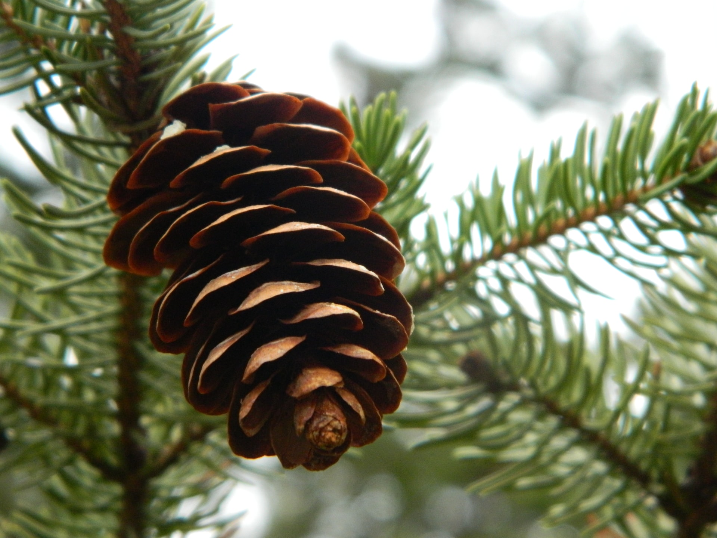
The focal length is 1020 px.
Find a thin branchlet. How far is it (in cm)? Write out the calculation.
Location: (524, 242)
Endpoints: (408, 298), (668, 178)
Span in pixels = √((668 − 408)² + (298 − 178)²) = 286 px
Physical span ≈ 4.2 cm
Depth = focal length × physical span / span in pixels = 1020 × 4.2 / 286 = 15.0 cm
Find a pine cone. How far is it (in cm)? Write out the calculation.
Location: (267, 269)
Endpoints: (198, 85), (339, 455)
Span in pixels = √((339 − 198)² + (455 − 85)²) = 396 px
Physical span ≈ 4.6 cm
Depth = focal length × physical span / span in pixels = 1020 × 4.6 / 396 = 11.8 cm
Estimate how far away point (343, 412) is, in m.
0.11
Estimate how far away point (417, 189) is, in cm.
14.2
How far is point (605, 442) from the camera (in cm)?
15.9
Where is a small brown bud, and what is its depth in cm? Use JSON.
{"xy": [481, 371], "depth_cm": 15.8}
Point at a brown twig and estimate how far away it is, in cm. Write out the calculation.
Location: (178, 449)
Endpoints: (146, 476), (208, 424)
Span in pixels = √((208 − 146)² + (476 − 424)²) = 81 px
Physical span ≈ 1.2 cm
Depth = focal length × physical span / span in pixels = 1020 × 1.2 / 81 = 15.1 cm
